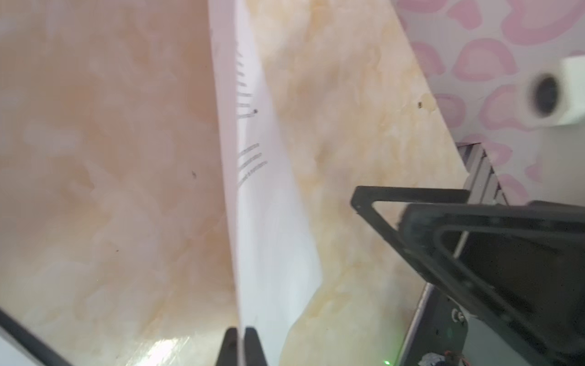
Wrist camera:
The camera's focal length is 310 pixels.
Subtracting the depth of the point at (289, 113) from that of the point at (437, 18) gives 16.8cm.
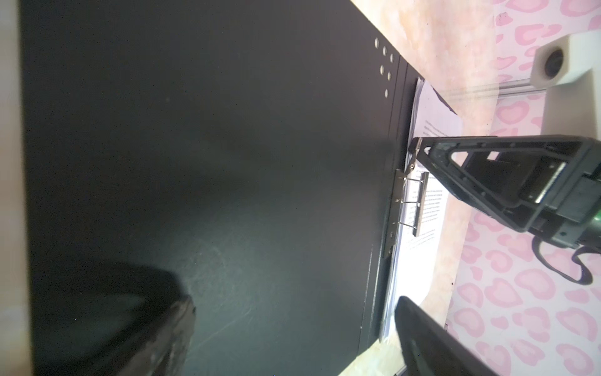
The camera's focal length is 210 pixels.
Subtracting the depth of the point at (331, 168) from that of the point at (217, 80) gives -5.8cm.
